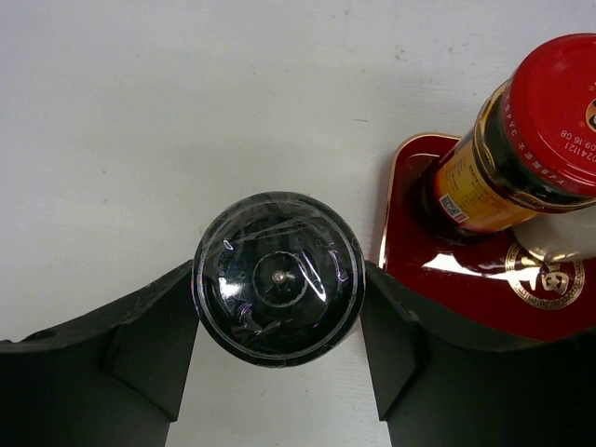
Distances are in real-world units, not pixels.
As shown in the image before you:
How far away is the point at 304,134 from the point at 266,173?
44 millimetres

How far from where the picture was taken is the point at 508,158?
0.487ft

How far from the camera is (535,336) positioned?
9.70 inches

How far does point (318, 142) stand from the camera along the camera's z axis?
28.3 cm

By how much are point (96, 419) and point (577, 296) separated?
30.0 cm

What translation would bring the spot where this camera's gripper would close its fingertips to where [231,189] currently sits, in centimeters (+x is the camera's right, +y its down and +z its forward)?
(-4.1, -4.6, 12.7)

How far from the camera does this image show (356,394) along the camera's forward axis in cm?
24.4

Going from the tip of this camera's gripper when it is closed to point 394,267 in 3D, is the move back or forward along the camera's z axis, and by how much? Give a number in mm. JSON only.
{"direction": "forward", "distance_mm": 106}

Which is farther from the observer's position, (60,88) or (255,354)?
(60,88)

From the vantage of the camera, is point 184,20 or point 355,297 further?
point 184,20

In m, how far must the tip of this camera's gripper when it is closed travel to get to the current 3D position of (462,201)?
0.12

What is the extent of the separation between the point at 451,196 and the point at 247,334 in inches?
5.74

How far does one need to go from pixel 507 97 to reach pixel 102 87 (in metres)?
0.30

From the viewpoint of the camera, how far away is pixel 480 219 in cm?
20.0

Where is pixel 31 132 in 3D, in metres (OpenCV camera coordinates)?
(-0.211, -0.078, 0.292)

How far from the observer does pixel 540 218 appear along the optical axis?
22.3cm

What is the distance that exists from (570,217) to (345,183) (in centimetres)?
14.2

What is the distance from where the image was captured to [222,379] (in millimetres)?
248

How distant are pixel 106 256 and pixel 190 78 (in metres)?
0.16

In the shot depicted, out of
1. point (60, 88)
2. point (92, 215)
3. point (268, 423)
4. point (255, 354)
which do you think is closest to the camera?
point (255, 354)

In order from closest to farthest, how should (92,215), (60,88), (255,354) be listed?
(255,354) → (92,215) → (60,88)

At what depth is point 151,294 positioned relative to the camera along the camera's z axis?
0.10 m

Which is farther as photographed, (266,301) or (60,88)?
(60,88)

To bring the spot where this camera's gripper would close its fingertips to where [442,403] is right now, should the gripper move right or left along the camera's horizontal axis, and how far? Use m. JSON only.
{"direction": "right", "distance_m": 0.032}

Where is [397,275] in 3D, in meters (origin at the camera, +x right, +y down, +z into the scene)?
(0.075, 0.033, 0.255)

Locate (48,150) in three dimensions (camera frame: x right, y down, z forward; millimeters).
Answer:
(-194, -63, 288)

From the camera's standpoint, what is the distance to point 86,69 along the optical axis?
30.3 cm
